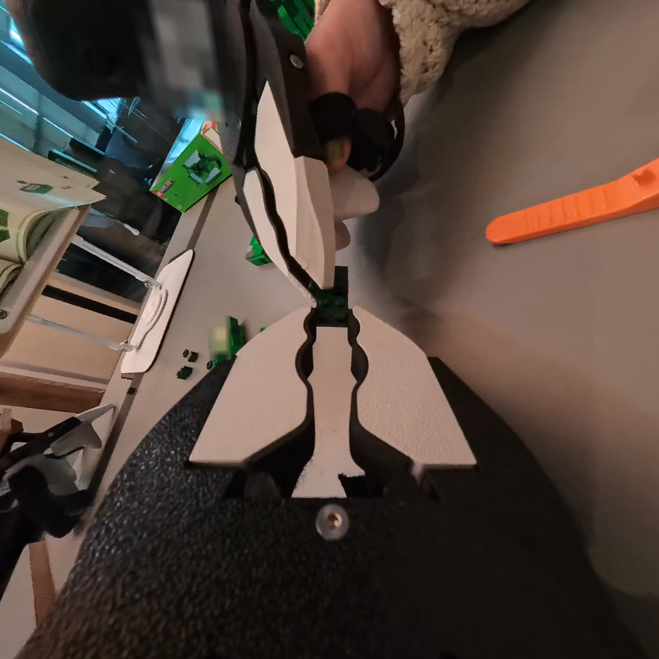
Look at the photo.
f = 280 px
Q1. Please verify whether the lens is less than 4.5cm from the point at x=593, y=484. Yes or no?
A1. No.

Q2. Please verify whether the lens is less than 20cm from the point at x=343, y=116. Yes or no?
A2. Yes.

Q3. Please verify whether the lens is less than 9.3cm from the point at x=373, y=440. Yes or no?
A3. Yes.

Q4. Please verify whether the lens is less than 20cm from the point at x=65, y=573. Yes or no?
A4. No.

